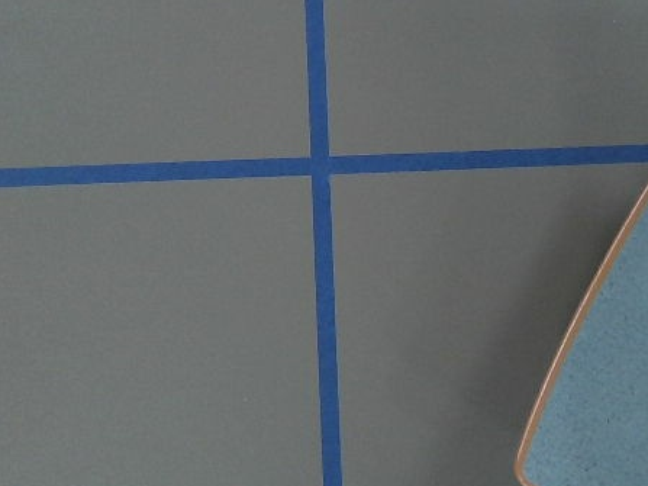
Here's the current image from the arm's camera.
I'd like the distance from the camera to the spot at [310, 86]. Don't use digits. Three hundred seventy-one millimetres.
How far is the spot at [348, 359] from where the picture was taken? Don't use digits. Three hundred seventy-two millimetres.
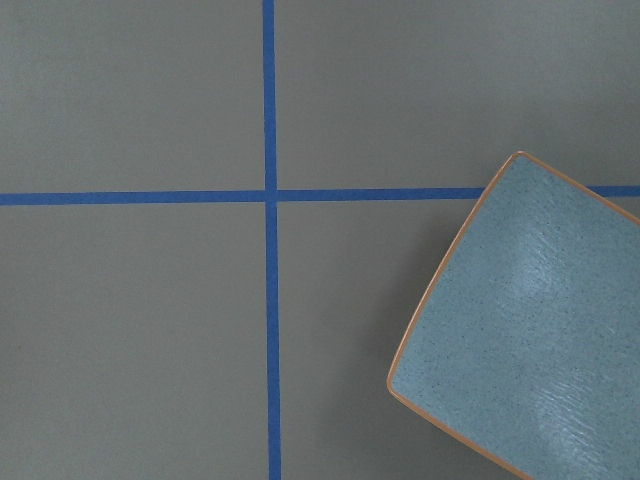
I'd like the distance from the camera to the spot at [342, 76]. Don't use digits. Four hundred fifteen millimetres.
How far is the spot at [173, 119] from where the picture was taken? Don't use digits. Four hundred five millimetres.
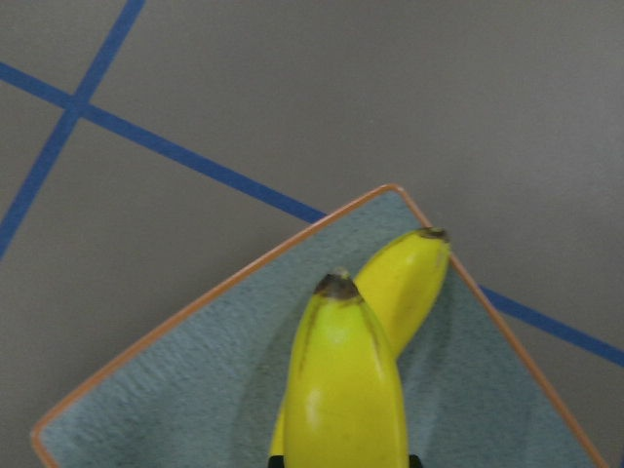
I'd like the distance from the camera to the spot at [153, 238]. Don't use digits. Two hundred seventy-six millimetres.
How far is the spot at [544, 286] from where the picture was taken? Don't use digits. Three hundred one millimetres.
